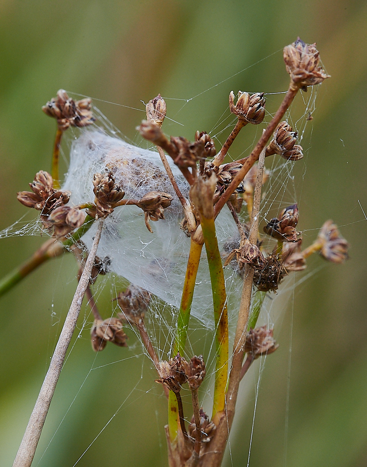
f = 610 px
### What would you say the width of the yellow-green stem located at x=217, y=312 is?
2 mm.

### What would the dry brown stalk located at x=258, y=146 measure tip to tip?
21 mm.

### How long do you think the yellow-green stem located at x=217, y=312 is?
28 mm.

